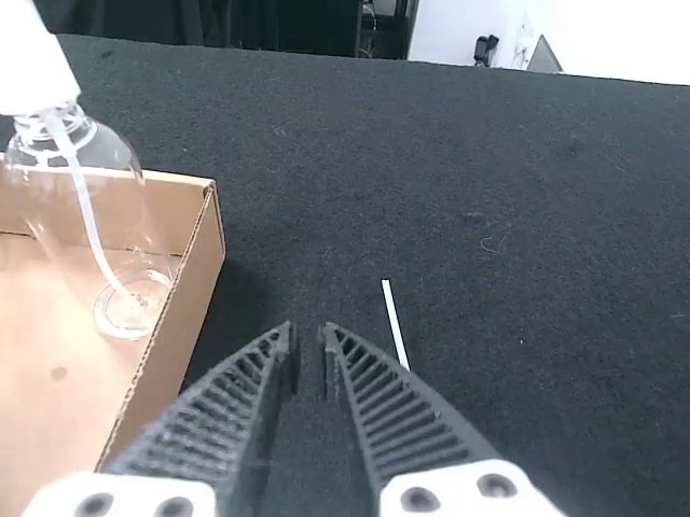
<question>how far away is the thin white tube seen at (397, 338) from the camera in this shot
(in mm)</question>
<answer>About 253mm.</answer>
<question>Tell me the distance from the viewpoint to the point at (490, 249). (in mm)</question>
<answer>About 294mm.</answer>
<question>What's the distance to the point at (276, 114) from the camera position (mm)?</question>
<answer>About 371mm.</answer>
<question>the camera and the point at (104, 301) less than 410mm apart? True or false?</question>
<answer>True.</answer>
